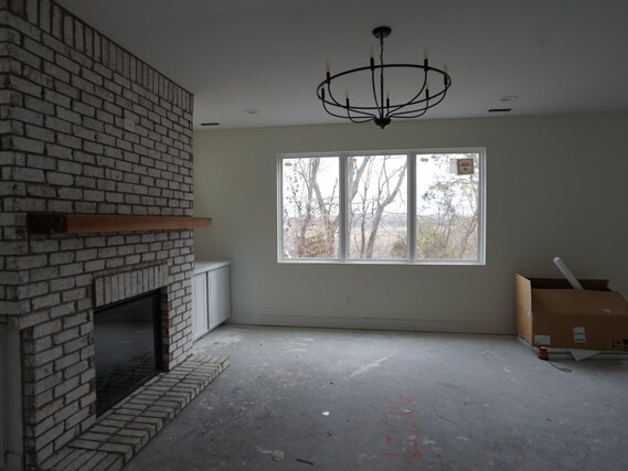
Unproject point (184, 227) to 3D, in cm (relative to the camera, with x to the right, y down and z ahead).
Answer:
(-107, -6, 327)

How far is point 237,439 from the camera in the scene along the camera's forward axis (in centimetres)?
241

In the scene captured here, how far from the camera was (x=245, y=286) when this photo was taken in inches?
195

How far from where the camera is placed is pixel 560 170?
4.38 m

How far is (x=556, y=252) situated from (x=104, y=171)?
4501mm

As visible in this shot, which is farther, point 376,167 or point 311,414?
point 376,167

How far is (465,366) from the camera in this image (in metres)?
3.57

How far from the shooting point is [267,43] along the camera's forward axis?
8.50 feet

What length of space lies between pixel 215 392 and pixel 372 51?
275cm

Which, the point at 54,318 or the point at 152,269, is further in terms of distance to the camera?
the point at 152,269

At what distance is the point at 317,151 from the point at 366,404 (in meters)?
2.95

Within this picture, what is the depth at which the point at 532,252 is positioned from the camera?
4.45m

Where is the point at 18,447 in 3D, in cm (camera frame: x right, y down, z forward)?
(-149, 107, 197)

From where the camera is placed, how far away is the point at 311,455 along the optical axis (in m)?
2.26

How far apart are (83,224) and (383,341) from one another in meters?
3.19

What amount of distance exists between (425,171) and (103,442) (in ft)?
13.1

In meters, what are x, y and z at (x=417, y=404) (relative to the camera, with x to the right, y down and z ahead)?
(0.75, 1.22, 2.86)

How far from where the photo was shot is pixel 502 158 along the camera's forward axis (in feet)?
14.6

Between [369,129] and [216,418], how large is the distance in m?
3.42

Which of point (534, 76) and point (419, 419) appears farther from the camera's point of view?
point (534, 76)

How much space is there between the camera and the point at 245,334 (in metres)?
4.54

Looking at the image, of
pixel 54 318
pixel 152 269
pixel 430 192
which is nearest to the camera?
pixel 54 318

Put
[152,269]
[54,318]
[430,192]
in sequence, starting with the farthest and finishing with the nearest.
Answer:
[430,192]
[152,269]
[54,318]
